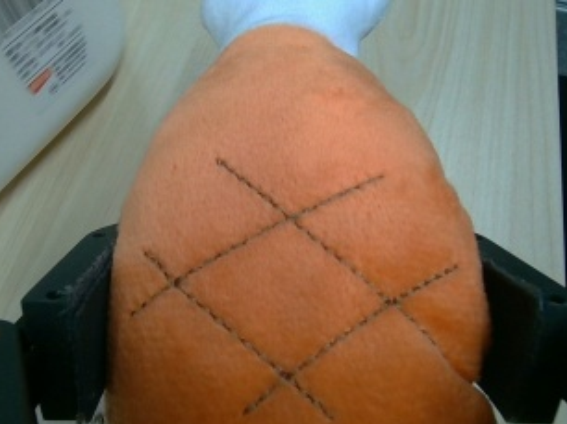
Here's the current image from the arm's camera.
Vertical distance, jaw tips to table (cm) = 3.4
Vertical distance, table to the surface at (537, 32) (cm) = 0.0
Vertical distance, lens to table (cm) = 14.2
